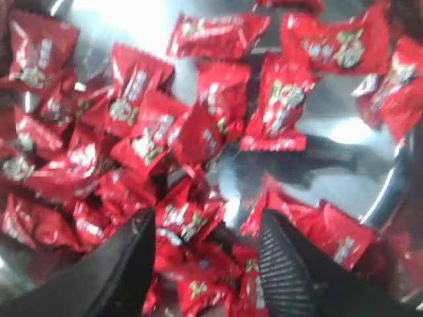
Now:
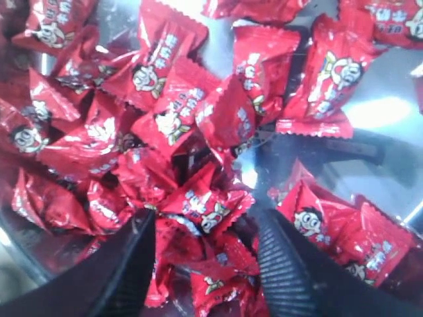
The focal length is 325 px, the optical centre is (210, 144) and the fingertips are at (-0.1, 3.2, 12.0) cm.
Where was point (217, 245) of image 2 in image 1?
[198, 253]
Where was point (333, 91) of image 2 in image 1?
[283, 111]
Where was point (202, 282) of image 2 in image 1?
[188, 288]
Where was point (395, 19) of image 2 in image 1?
[324, 52]
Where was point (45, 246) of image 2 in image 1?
[36, 264]
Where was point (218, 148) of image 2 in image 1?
[190, 165]
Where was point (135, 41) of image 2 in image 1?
[110, 78]
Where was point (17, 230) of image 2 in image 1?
[8, 251]
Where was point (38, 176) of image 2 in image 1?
[26, 200]
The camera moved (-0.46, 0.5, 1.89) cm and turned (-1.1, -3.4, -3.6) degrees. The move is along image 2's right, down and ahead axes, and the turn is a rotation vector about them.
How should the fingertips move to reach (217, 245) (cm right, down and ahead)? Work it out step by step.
Same point in image 1: (198, 253)
Lens distortion: small
Without the rotation = (198, 253) rotated by (1.1, 3.4, 3.6) degrees = (211, 246)
Shift in x = 211 - 217 = -6 px, too small to triangulate
Depth ≈ 15.0 cm
Right of the camera = (x - centre x) * depth / focal length = (217 - 210) * 15.0 / 325 = 0.3 cm
Down from the camera = (y - centre y) * depth / focal length = (245 - 144) * 15.0 / 325 = 4.7 cm
From the fingertips = (right, down, depth) - fingertips = (0.3, 4.7, 15.0) - (-0.1, 3.2, 12.0) = (0.4, 1.5, 3.0) cm
Would the fingertips close on that exact spot? no
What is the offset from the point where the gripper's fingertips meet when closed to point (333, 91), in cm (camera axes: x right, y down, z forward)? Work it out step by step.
Same point in image 1: (283, 111)
Lens distortion: small
Without the rotation = (283, 111) rotated by (1.1, 3.4, 3.6) degrees = (306, 109)
Shift in x = 306 - 333 = -27 px
Pixels from centre = 306 - 210 = 96 px
Depth = (focal length * move right - pixels from centre * move ahead) / shift = (325 * (-0.46) - 96 * 1.89) / (-27) = (-149.5 - 181.44) / (-27) = -330.94 / (-27) = 12.3 cm
Right of the camera = (x - centre x) * depth / focal length = (333 - 210) * 12.3 / 325 = 4.7 cm
Down from the camera = (y - centre y) * depth / focal length = (91 - 144) * 12.3 / 325 = -2.0 cm
From the fingertips = (right, down, depth) - fingertips = (4.7, -2.0, 12.3) - (-0.1, 3.2, 12.0) = (4.8, -5.2, 0.3) cm
Would the fingertips close on that exact spot? no
